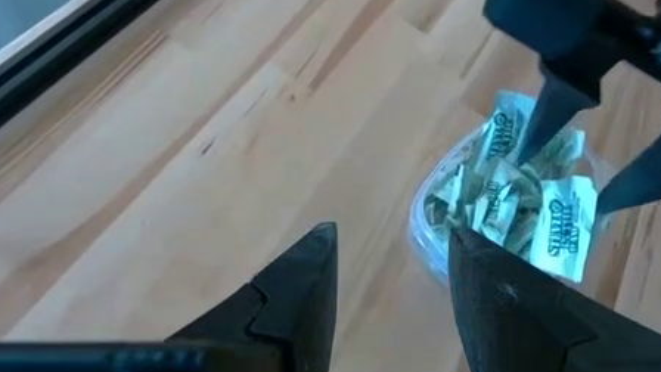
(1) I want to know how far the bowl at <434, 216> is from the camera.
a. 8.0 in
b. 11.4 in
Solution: b.
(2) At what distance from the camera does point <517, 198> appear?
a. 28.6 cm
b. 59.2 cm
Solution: a.
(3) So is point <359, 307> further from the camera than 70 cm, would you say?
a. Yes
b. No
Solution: b.
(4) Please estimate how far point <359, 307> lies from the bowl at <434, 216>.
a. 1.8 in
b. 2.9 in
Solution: b.
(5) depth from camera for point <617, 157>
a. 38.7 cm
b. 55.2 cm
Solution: a.
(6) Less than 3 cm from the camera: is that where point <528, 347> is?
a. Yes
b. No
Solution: b.
